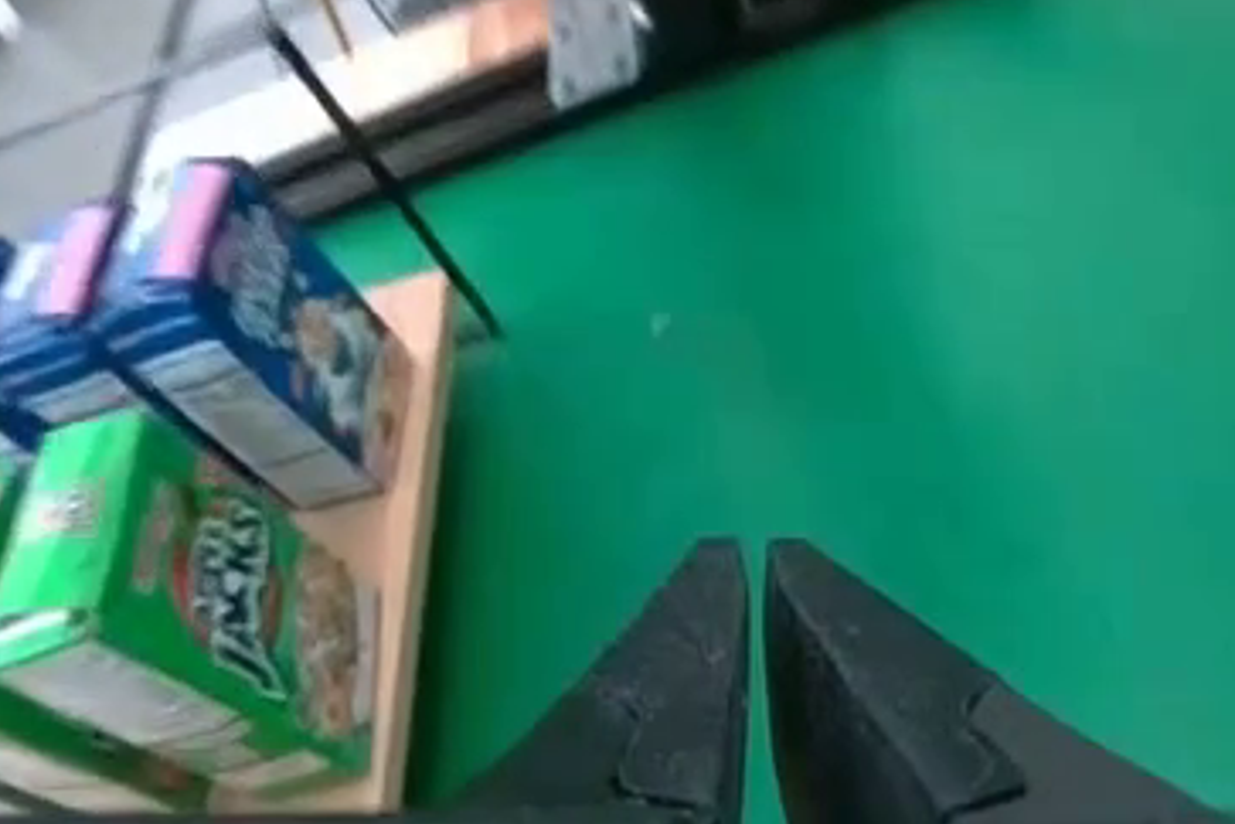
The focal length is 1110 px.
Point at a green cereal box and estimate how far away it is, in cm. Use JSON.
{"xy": [178, 621], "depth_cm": 30.3}
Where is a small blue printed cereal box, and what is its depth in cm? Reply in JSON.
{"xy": [49, 376], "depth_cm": 37.4}
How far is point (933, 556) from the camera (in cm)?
38.5
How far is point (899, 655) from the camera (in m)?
0.078
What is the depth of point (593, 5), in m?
0.627
